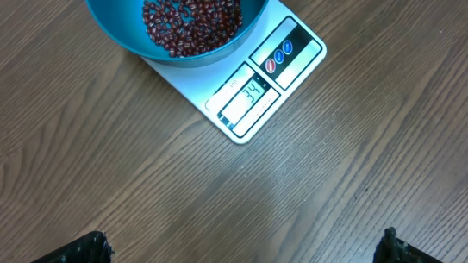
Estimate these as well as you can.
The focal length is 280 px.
Question: After a 500 millimeters push forward along its pointing axis, is the end effector still shy of the white scale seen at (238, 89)?
Answer: no

Question: Does the direction the gripper faces take it within 24 millimeters of the white scale?
Answer: yes

